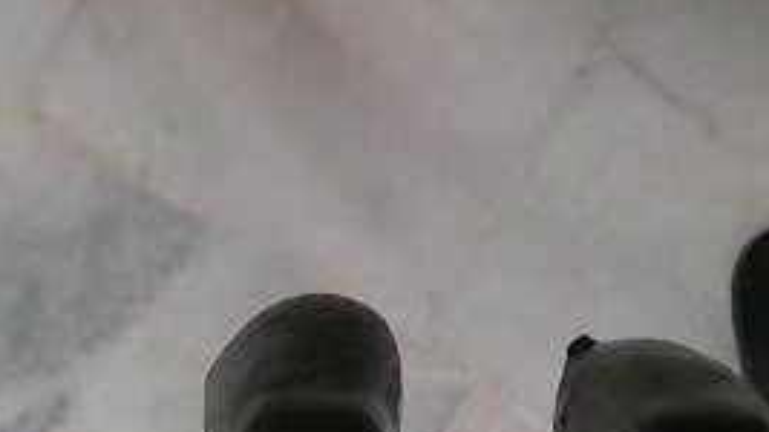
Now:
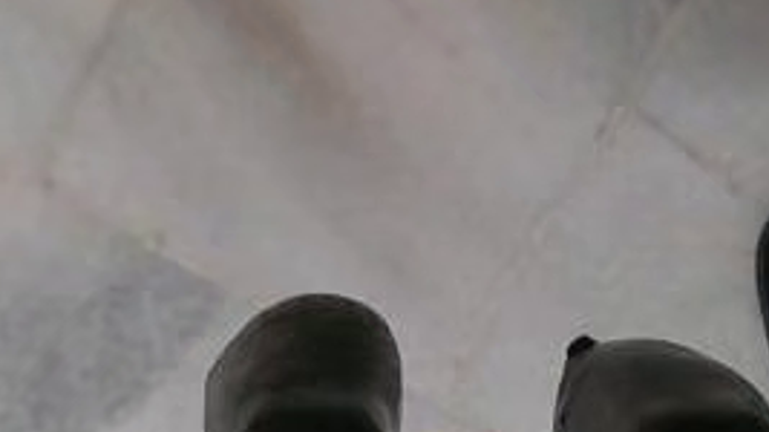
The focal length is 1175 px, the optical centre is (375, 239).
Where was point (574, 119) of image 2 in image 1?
[555, 62]
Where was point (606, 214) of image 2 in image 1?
[583, 156]
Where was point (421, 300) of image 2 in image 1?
[401, 238]
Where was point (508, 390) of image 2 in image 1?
[481, 329]
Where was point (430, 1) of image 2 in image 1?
out of view
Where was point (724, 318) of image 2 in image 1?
[700, 260]
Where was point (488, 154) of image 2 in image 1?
[469, 94]
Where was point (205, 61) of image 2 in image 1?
out of view
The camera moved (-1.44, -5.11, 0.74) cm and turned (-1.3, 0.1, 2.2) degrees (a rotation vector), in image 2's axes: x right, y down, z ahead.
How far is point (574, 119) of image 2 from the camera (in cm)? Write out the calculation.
Match in image 1: (555, 62)
Lens distortion: small
Without the rotation = (555, 62) rotated by (1.3, -0.1, -2.2) degrees = (546, 28)
Disparity in y = 28 - 119 = -91 px
Pixels from centre = 28 - 239 = -211 px
Depth = (focal length * move down - pixels from centre * move ahead) / disparity = (1175 * (-5.11) - (-211) * 0.74) / (-91) = (-6004.25 - (-156.14)) / (-91) = -5848.11 / (-91) = 64.3 cm
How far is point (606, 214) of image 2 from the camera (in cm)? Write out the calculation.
Match in image 1: (583, 156)
Lens distortion: small
Without the rotation = (583, 156) rotated by (1.3, -0.1, -2.2) degrees = (577, 121)
Disparity in y = 121 - 214 = -93 px
Pixels from centre = 121 - 239 = -118 px
Depth = (focal length * move down - pixels from centre * move ahead) / disparity = (1175 * (-5.11) - (-118) * 0.74) / (-93) = (-6004.25 - (-87.32)) / (-93) = -5916.93 / (-93) = 63.6 cm
